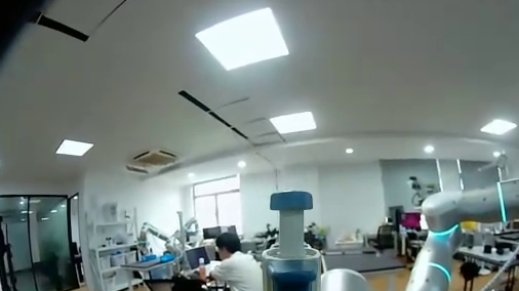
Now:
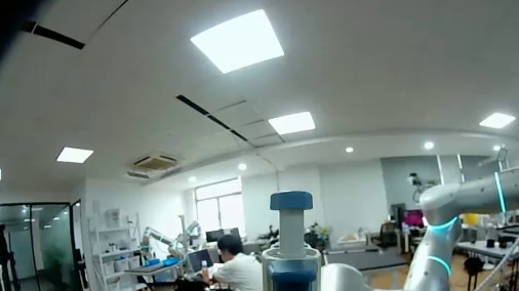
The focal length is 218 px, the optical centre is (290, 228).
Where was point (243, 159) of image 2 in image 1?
[243, 157]
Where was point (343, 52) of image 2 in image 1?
[347, 54]
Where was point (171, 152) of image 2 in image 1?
[171, 147]
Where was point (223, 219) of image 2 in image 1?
[220, 216]
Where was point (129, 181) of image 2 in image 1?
[128, 176]
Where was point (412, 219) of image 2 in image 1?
[410, 222]
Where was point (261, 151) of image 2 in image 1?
[260, 149]
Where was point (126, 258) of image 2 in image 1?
[123, 253]
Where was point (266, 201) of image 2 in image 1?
[265, 200]
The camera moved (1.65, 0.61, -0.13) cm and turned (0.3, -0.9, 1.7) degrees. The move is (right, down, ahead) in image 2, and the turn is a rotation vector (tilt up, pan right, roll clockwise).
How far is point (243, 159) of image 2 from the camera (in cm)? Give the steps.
In image 1: (243, 157)
Lens distortion: small
With the camera's turn undone = (243, 157) rotated by (-0.3, 0.9, -1.7) degrees = (245, 160)
Shift in x = 245 - 243 = 2 px, too small to triangulate
Depth by eye ≈ 415.4 cm
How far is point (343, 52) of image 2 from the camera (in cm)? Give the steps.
In image 1: (347, 54)
Lens distortion: too large to triangulate
Depth by eye ≈ 144.4 cm
